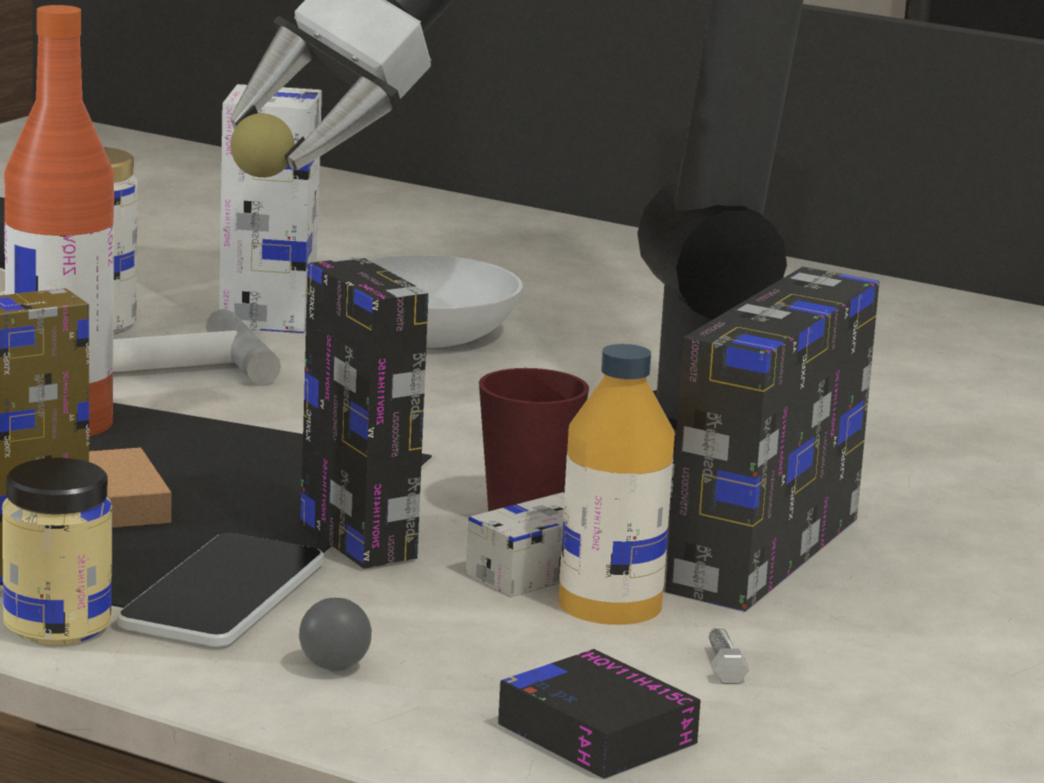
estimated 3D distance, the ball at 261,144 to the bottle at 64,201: 0.17 metres.
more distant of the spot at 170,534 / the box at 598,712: The spot at 170,534.
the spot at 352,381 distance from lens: 1.80 metres.
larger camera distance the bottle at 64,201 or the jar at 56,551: The bottle.
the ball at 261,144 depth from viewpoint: 1.88 metres.
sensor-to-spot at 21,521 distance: 1.66 metres.
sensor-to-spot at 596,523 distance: 1.74 metres.
